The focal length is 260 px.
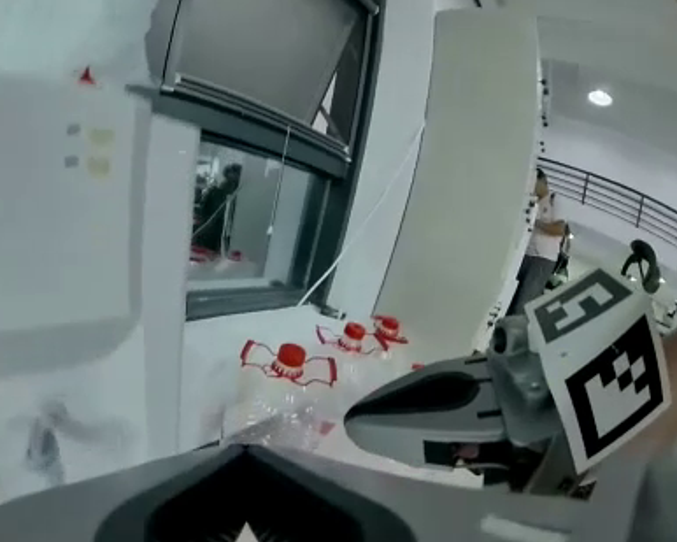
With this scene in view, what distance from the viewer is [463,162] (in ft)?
3.245

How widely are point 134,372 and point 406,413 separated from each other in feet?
0.547

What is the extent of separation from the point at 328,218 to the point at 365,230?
0.631 feet

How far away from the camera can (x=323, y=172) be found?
1174 mm

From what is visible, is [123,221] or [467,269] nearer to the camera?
[123,221]

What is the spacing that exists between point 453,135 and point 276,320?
38.74 inches

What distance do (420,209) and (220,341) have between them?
88.9 cm

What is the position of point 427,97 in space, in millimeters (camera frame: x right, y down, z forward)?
(388, -699, 1047)

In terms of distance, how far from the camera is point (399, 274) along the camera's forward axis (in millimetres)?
1129

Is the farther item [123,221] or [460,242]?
[460,242]

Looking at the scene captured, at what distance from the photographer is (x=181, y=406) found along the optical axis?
1.449 feet

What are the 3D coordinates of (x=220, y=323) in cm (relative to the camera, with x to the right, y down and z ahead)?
(-39.8, 17.5, 82.5)

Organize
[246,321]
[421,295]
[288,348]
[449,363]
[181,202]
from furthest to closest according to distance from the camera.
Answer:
[421,295] > [246,321] > [288,348] > [449,363] > [181,202]

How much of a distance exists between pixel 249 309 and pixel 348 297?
473 millimetres

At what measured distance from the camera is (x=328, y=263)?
4.249 feet

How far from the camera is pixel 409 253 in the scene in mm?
1108

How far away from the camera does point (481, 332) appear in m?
0.965

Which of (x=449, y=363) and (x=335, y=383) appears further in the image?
(x=335, y=383)

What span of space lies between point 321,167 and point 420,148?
39.8 cm

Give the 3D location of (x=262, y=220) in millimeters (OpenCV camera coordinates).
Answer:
(-340, -243, 1193)

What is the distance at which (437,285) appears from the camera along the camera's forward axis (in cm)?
104.1

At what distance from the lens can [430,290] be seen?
105.4 cm

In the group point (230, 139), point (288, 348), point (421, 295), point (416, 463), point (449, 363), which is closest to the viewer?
point (416, 463)
